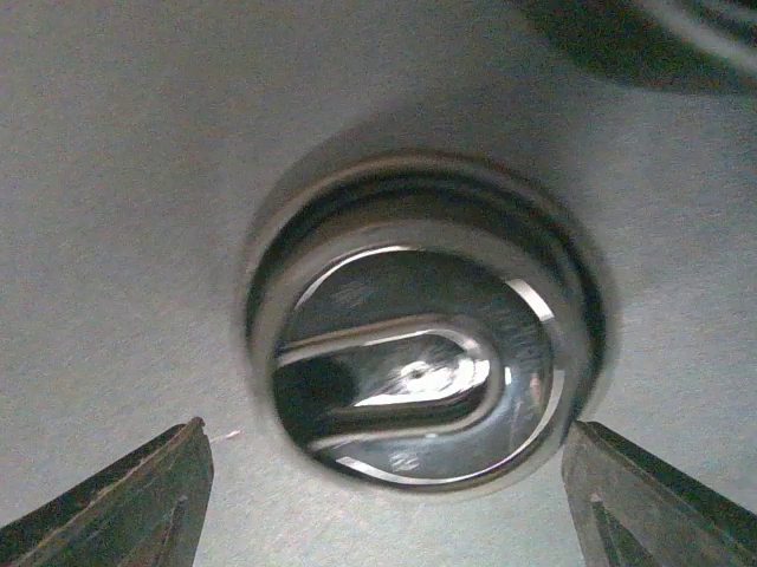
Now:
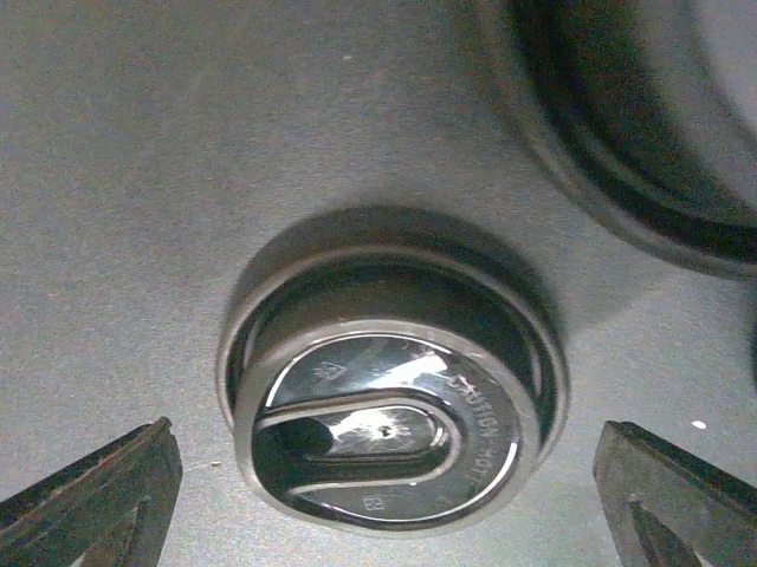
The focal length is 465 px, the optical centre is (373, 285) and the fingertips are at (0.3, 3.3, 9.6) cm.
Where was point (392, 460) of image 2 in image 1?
[423, 408]
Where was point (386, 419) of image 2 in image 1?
[415, 358]
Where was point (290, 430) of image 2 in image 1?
[313, 375]
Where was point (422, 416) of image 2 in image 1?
[455, 350]
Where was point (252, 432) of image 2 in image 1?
[272, 369]
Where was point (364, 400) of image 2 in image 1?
[391, 328]
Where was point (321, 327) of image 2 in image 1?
[342, 240]
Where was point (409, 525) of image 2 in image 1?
[444, 486]
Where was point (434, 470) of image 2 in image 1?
[470, 416]
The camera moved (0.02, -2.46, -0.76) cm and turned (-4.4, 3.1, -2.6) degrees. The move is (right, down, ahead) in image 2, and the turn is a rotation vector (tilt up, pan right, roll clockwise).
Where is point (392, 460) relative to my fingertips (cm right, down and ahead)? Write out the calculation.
In image 1: (423, 408)
Lens distortion: small
Corrected for the turn = (423, 408) rotated by (4.4, -3.1, 2.6) degrees = (392, 372)
Parallax in y = 372 − 460 = -88 px
Pixels from centre = 372 − 285 = 87 px
Depth = (focal length × move down − pixels from centre × move ahead) ÷ parallax = (465 × (-2.46) − 87 × (-0.76)) ÷ (-88) = (-1143.9 − (-66.12)) ÷ (-88) = -1077.78 ÷ (-88) = 12.2 cm
Right of the camera = (x − centre x) × depth ÷ focal length = (392 − 373) × 12.2 ÷ 465 = 0.5 cm
Down from the camera = (y − centre y) × depth ÷ focal length = (460 − 285) × 12.2 ÷ 465 = 4.6 cm
From the fingertips = (right, down, depth) − fingertips = (0.5, 4.6, 12.2) − (0.3, 3.3, 9.6) = (0.2, 1.3, 2.6) cm
If I closed now, would that point be between the fingertips? no
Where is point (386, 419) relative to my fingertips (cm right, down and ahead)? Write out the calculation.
In image 1: (415, 358)
Lens distortion: small
Corrected for the turn = (415, 358) rotated by (4.4, -3.1, 2.6) degrees = (387, 323)
Parallax in y = 323 − 419 = -96 px
Pixels from centre = 323 − 285 = 38 px
Depth = (focal length × move down − pixels from centre × move ahead) ÷ parallax = (465 × (-2.46) − 38 × (-0.76)) ÷ (-96) = (-1143.9 − (-28.88)) ÷ (-96) = -1115.02 ÷ (-96) = 11.6 cm
Right of the camera = (x − centre x) × depth ÷ focal length = (386 − 373) × 11.6 ÷ 465 = 0.3 cm
Down from the camera = (y − centre y) × depth ÷ focal length = (419 − 285) × 11.6 ÷ 465 = 3.3 cm
From the fingertips = (right, down, depth) − fingertips = (0.3, 3.3, 11.6) − (0.3, 3.3, 9.6) = (0.0, 0.0, 2.0) cm
If I closed now, would that point be between the fingertips? no
